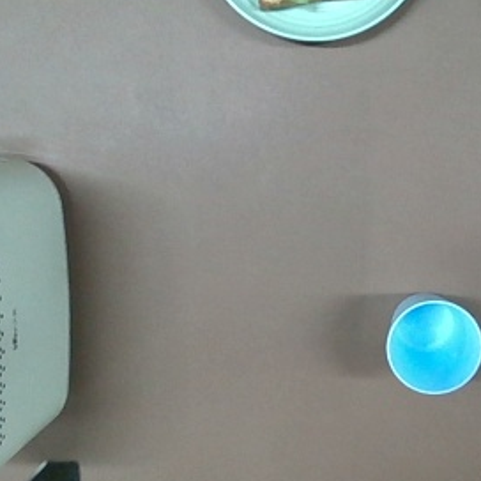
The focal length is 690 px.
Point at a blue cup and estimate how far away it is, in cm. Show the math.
Location: (434, 345)
Opposite edges: (421, 391), (448, 301)
Size in the image = sqrt((448 - 421)^2 + (391 - 301)^2) = 94 px
Actual size: about 8.2 cm
Distance from the camera = focal length * actual size / size in the image = 690 * 8.2 / 94 = 60.2 cm
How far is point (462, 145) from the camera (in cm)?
60.7
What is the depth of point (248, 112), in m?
0.609
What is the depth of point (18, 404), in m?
0.528
